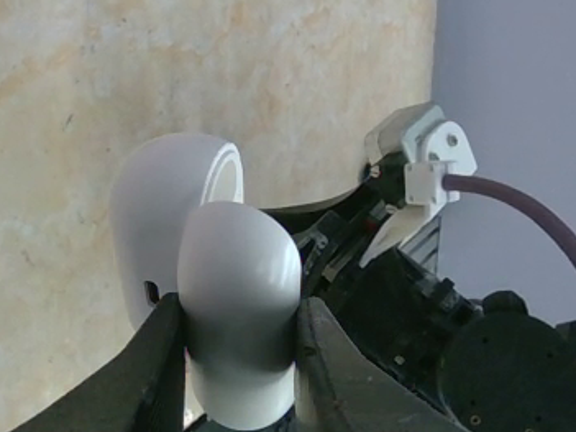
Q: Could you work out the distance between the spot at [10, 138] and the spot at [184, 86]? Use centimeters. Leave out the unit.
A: 13.6
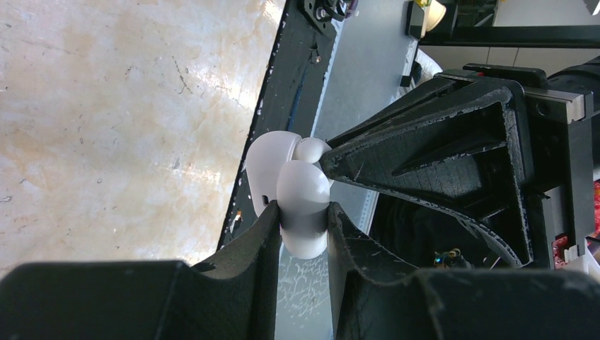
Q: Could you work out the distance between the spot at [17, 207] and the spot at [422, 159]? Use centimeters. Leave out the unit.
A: 21.5
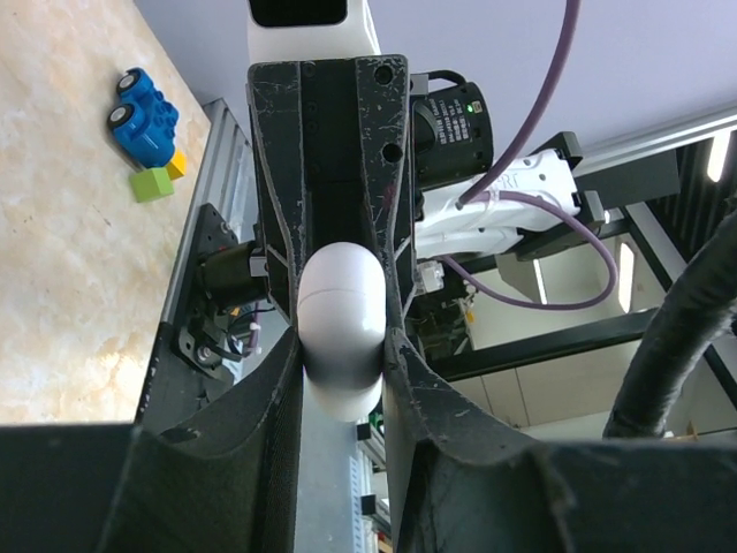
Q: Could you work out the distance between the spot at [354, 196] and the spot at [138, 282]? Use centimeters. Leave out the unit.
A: 27.3
